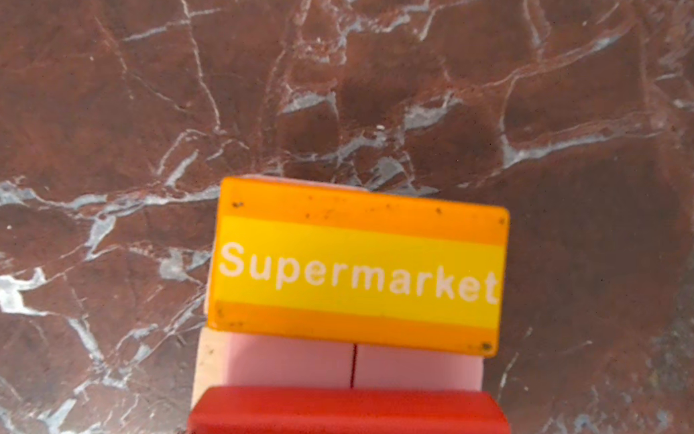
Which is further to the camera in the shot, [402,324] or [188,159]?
[188,159]

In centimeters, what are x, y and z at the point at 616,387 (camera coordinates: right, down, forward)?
(8.1, 4.8, 13.8)

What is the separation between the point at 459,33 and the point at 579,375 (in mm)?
102

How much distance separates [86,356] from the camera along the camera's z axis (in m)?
0.131

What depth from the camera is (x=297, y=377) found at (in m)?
0.096

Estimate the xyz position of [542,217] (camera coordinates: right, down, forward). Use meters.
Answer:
(0.058, 0.000, 0.137)

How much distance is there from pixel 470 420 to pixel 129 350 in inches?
3.82

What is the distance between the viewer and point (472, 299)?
0.091 meters

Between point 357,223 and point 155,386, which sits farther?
point 155,386

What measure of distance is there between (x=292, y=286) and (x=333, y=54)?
73 millimetres

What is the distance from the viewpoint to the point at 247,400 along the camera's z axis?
90 mm

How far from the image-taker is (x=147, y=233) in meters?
0.132

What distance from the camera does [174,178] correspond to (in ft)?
0.433

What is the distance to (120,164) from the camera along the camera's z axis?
0.431ft

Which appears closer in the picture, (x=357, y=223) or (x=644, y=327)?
(x=357, y=223)

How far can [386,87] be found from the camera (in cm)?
13.5

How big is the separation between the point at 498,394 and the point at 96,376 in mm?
118

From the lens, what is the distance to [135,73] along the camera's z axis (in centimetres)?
13.1

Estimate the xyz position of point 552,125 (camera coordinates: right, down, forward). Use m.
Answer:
(0.061, -0.026, 0.137)

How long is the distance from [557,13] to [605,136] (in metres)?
0.038
